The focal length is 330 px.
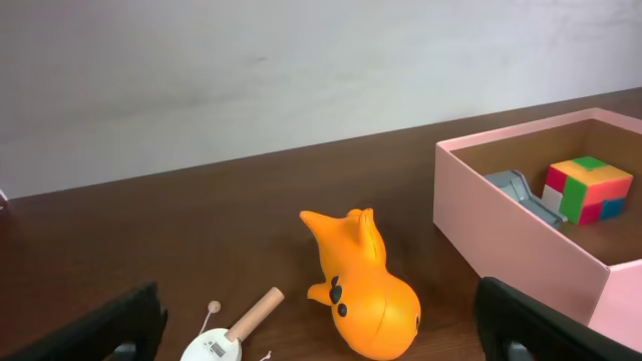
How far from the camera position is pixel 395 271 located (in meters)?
0.323

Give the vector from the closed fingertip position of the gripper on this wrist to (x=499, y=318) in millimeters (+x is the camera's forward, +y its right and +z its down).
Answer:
(-13, 46, 1)

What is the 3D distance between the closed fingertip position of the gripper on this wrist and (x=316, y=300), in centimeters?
21.7

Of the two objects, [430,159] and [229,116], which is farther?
[229,116]

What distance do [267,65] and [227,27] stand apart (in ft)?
0.278

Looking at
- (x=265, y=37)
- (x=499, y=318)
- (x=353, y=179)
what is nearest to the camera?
(x=499, y=318)

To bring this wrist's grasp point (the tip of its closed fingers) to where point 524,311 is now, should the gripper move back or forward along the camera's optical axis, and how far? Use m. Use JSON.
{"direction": "back", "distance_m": 0.022}

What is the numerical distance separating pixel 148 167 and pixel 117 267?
273mm

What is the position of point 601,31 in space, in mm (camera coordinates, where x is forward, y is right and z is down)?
(589, 511, -274)

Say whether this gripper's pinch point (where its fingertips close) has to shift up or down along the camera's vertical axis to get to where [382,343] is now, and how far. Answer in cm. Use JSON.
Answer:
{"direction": "down", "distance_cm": 7.5}

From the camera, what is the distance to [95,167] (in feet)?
1.988

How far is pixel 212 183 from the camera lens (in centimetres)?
55.1

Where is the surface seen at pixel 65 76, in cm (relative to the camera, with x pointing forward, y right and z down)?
(52.9, -42.1, -17.2)

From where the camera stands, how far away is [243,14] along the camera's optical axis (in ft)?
1.691

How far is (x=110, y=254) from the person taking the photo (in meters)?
0.416

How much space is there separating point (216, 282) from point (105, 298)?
12.2cm

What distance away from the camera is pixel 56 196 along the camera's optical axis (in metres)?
0.599

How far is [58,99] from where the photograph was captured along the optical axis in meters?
0.544

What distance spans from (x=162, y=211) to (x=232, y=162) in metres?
0.163

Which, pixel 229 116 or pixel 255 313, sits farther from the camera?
pixel 229 116

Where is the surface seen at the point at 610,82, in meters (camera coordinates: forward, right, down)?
(0.638, 0.571, -0.196)

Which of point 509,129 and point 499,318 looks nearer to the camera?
point 499,318

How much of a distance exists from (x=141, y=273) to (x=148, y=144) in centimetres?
30.2

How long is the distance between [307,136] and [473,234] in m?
0.390

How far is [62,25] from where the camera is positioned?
1.630 ft

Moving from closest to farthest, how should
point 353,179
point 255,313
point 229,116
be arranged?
point 255,313 < point 353,179 < point 229,116

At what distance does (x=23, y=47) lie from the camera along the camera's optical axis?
505 millimetres
